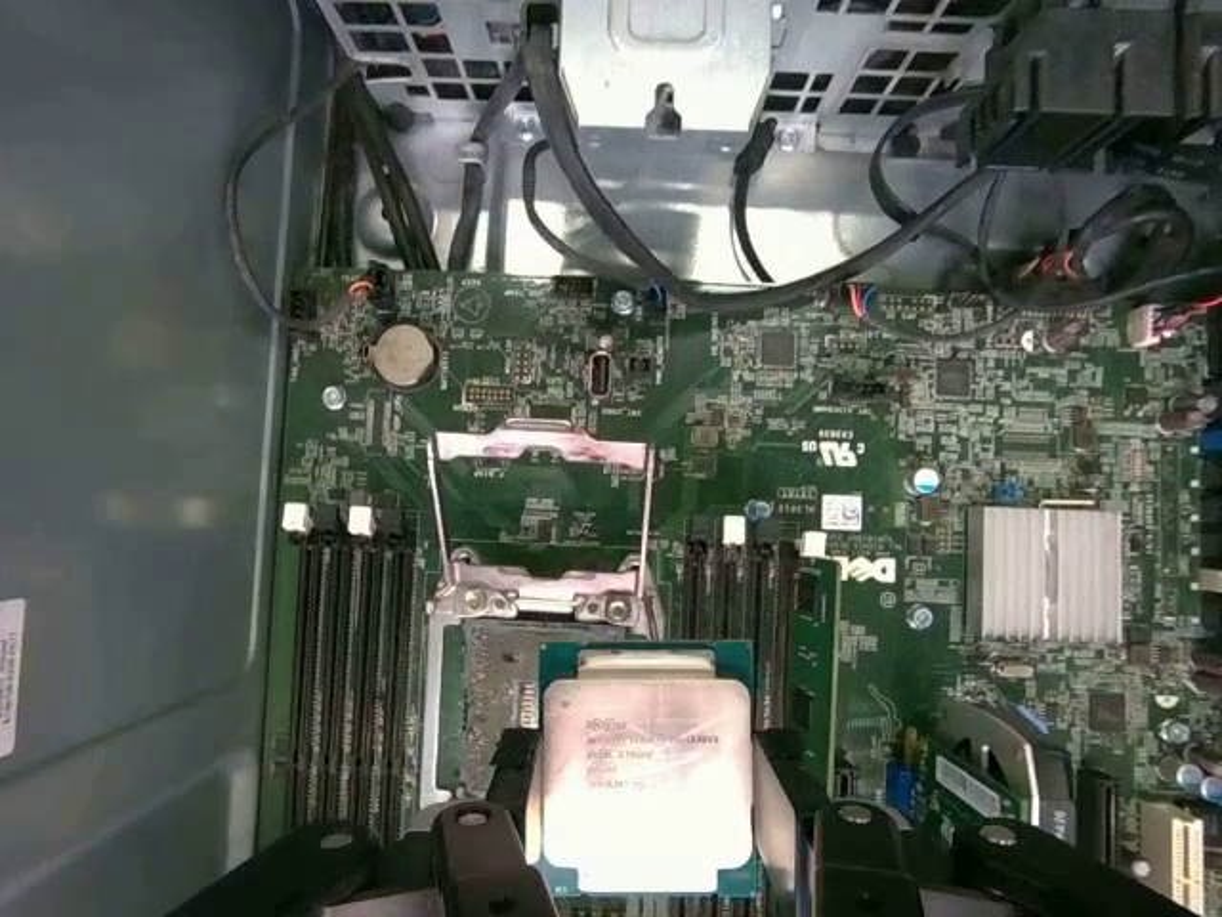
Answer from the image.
| camera-to-finned silver heatsink near 1045,574 distance | 23.2 cm. |
| true width of the finned silver heatsink near 1045,574 | 4.6 cm. |
| dist the cpu cover near 539,501 to the finned silver heatsink near 1045,574 | 16.0 cm. |
